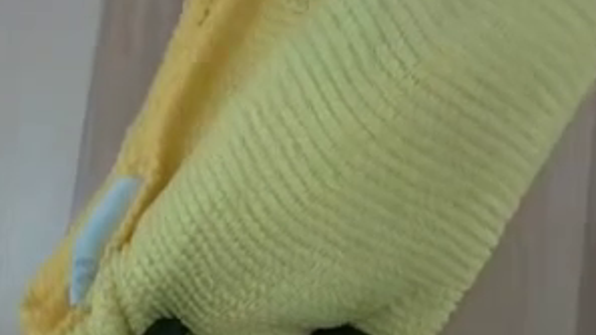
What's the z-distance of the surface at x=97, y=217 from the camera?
approx. 99 millimetres
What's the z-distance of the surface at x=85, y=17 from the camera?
approx. 111 millimetres
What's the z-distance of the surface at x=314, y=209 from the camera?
approx. 93 millimetres
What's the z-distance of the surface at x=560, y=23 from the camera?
approx. 103 millimetres
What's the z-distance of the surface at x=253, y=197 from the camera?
approx. 92 millimetres
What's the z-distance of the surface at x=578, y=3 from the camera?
approx. 104 millimetres
